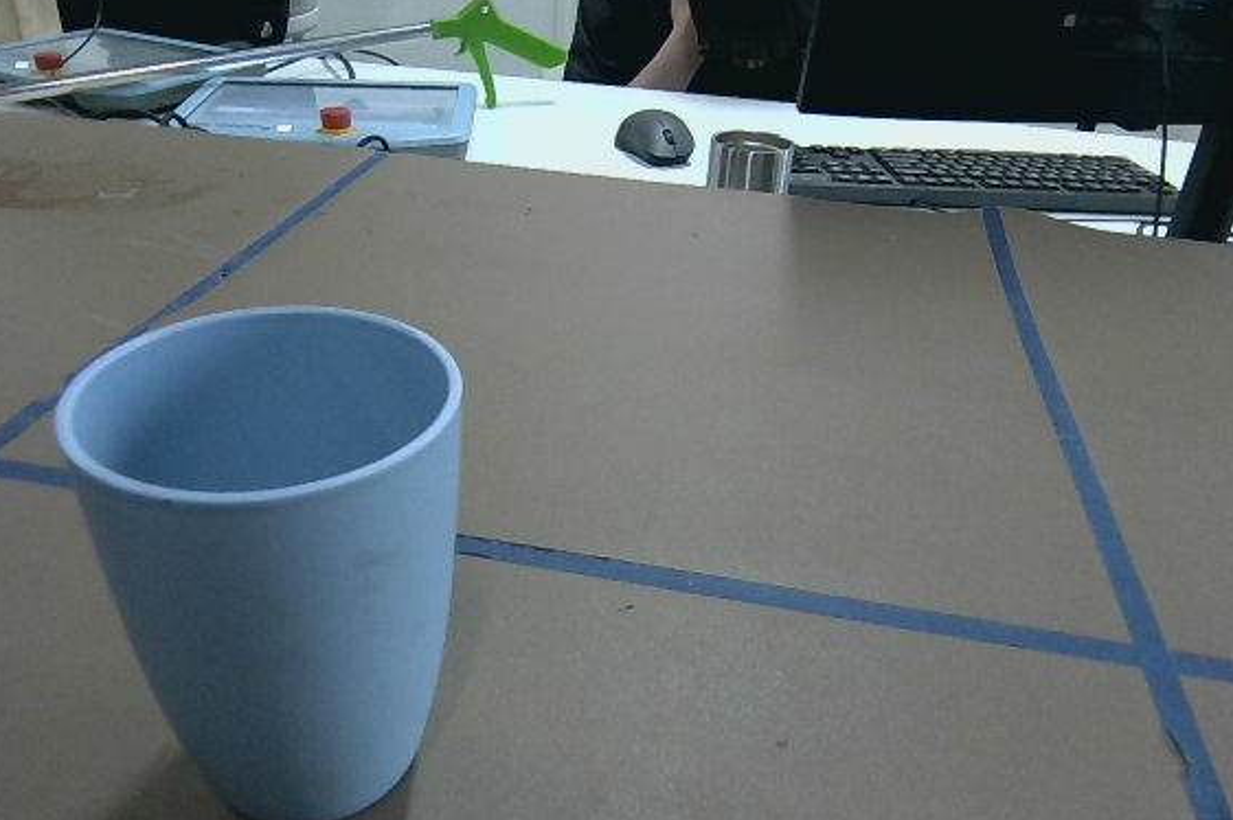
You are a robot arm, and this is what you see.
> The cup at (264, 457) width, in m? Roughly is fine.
Roughly 0.07 m.
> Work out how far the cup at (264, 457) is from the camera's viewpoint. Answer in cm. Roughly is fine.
Roughly 24 cm.
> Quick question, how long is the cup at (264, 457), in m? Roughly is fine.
Roughly 0.12 m.
